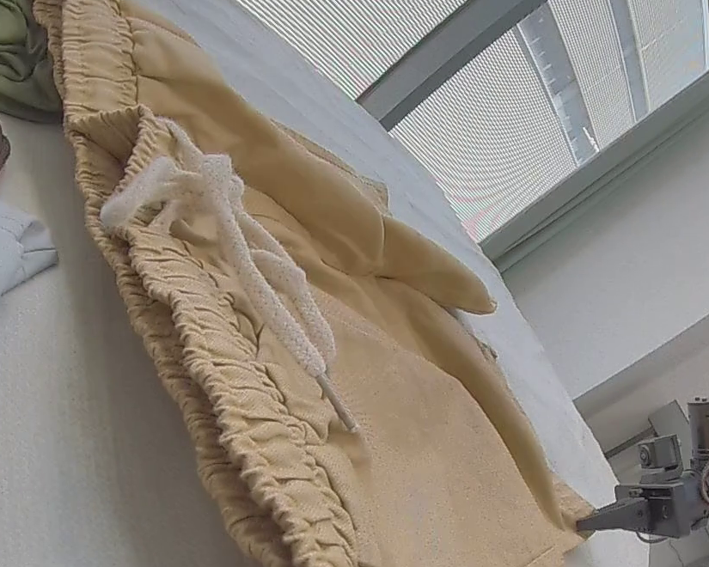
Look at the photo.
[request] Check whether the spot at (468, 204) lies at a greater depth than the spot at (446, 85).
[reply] Yes.
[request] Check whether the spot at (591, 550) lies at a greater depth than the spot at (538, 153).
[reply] No.
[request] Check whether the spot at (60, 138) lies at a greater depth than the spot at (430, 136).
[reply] No.
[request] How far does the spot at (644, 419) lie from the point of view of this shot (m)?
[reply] Approximately 2.22 m.
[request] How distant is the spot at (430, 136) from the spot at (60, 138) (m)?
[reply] Approximately 1.61 m.
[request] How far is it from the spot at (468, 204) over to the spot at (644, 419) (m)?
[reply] Approximately 1.59 m.
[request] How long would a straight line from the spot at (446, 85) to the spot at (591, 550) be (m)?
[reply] Approximately 1.48 m.
